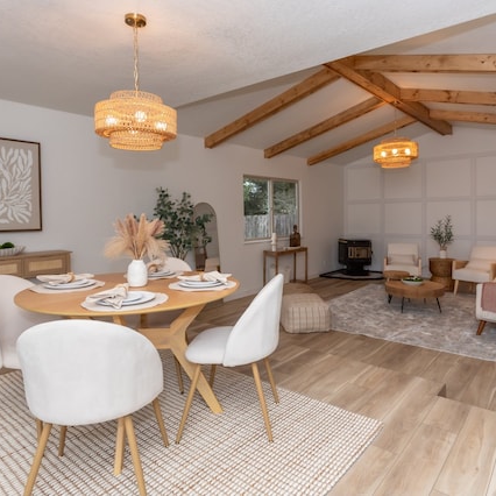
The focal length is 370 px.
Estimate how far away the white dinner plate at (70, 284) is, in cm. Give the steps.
Edge pixels: (45, 286), (95, 281)
Physical size ≈ 33.0 cm
Size in the image = √((95 − 45)² + (286 − 281)²) = 50 px
Depth = focal length × physical size ÷ size in the image = 370 × 33.0 ÷ 50 = 244.2 cm
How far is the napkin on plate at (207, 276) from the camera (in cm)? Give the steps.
Edge pixels: (179, 275), (229, 277)
Physical size ≈ 34.7 cm
Size in the image = √((229 − 179)² + (277 − 275)²) = 50 px
Depth = focal length × physical size ÷ size in the image = 370 × 34.7 ÷ 50 = 256.8 cm
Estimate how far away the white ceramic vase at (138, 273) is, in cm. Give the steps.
Edge pixels: (137, 259), (137, 287)
Physical size ≈ 18.4 cm
Size in the image = 287 − 259 = 28 px
Depth = focal length × physical size ÷ size in the image = 370 × 18.4 ÷ 28 = 243.1 cm
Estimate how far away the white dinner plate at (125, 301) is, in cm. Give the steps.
Edge pixels: (95, 300), (156, 296)
Physical size ≈ 32.9 cm
Size in the image = √((156 − 95)² + (300 − 296)²) = 61 px
Depth = focal length × physical size ÷ size in the image = 370 × 32.9 ÷ 61 = 199.6 cm
